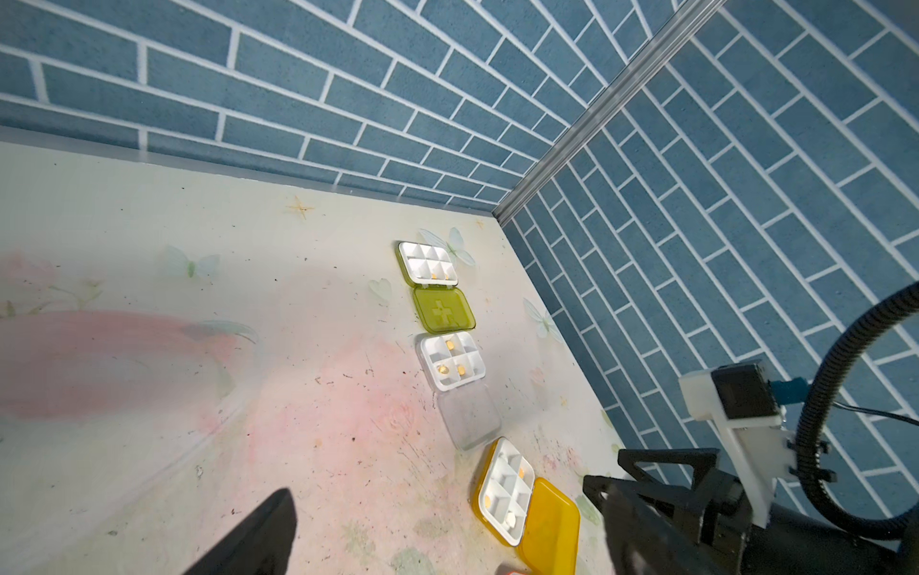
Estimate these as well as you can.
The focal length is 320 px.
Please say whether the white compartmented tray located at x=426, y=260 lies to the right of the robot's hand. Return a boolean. false
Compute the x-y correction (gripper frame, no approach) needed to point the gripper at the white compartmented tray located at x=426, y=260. The in-plane displacement from the gripper axis to the white compartmented tray located at x=426, y=260 amounts to 3.3 centimetres to the left and 6.8 centimetres down.
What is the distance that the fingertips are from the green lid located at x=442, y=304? The fingertips are 37.5 centimetres from the green lid located at x=442, y=304.
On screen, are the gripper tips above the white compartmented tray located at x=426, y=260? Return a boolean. False.
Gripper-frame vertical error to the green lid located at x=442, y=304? The up/down move of the end effector in its own frame that lines it up with the green lid located at x=442, y=304 is 11.9 centimetres down.
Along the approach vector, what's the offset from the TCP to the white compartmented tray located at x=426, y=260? Approximately 39.0 centimetres.
